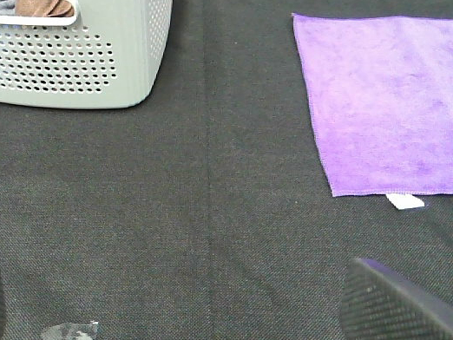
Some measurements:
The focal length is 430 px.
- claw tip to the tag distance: 329 millimetres
